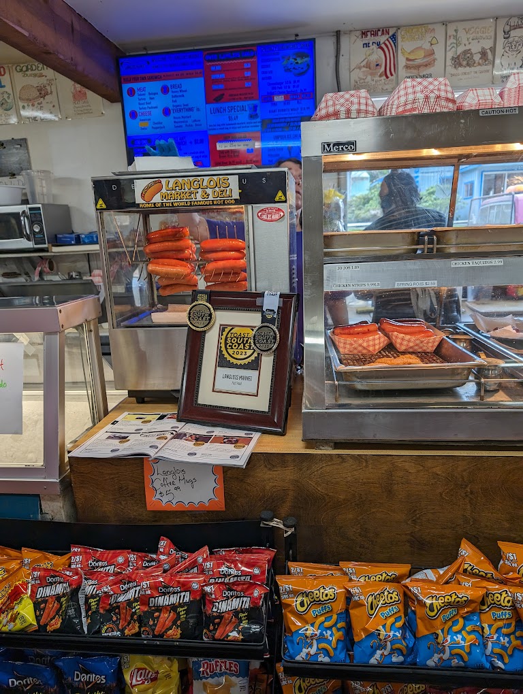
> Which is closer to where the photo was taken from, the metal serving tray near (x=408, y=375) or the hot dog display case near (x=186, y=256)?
the metal serving tray
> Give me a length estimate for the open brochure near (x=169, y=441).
about 0.46 m
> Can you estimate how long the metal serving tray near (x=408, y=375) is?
about 0.37 m
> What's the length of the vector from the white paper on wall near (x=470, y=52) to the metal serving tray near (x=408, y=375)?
about 2.17 m
